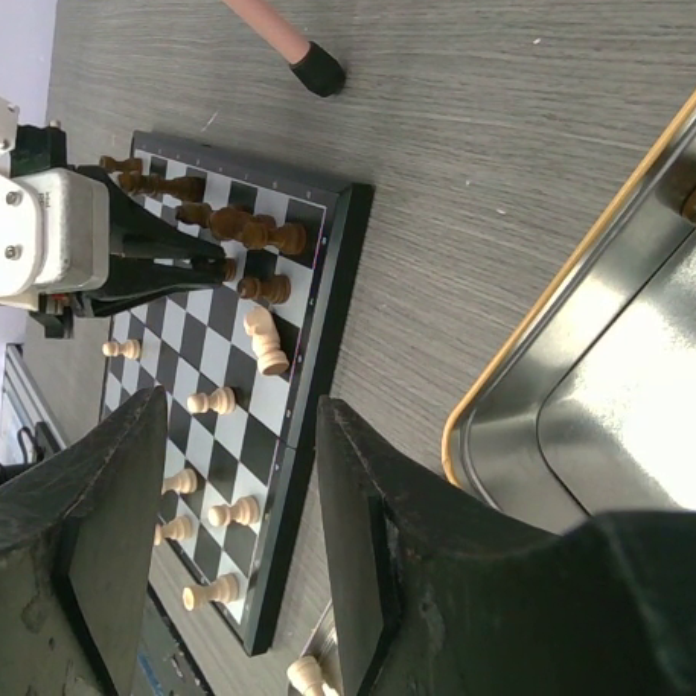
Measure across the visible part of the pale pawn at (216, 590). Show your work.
True size ≈ 3.5 cm
Endpoints: (183, 597), (239, 586)
Size in pixels = sqrt((239 - 183)^2 + (597 - 586)^2) = 57 px
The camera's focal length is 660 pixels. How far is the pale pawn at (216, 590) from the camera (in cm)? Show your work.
Depth = focal length * true size / size in pixels = 660 * 3.5 / 57 = 40.5 cm
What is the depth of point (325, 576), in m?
0.360
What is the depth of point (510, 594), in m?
0.046
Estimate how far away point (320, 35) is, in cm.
35.7
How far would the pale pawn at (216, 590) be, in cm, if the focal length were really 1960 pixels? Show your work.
Depth = focal length * true size / size in pixels = 1960 * 3.5 / 57 = 120.4 cm
